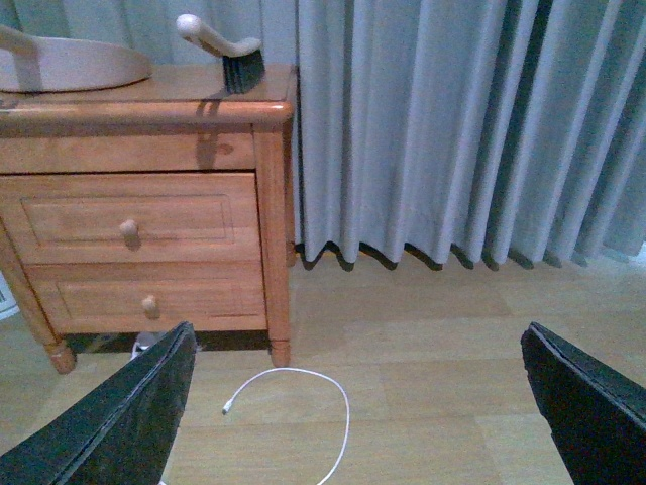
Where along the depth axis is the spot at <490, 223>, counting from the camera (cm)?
101.2 centimeters or so.
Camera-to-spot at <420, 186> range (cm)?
Roughly 96.6 centimeters from the viewpoint.
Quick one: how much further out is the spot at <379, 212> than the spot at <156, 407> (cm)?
91.5 centimeters farther.
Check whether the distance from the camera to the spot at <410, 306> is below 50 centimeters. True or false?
False
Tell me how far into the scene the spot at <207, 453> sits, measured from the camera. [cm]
Roughly 65.2 centimeters.
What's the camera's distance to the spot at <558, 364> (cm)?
Somewhere near 8.6 centimeters.
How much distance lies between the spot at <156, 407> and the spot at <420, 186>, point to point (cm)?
About 94.1 centimeters apart.
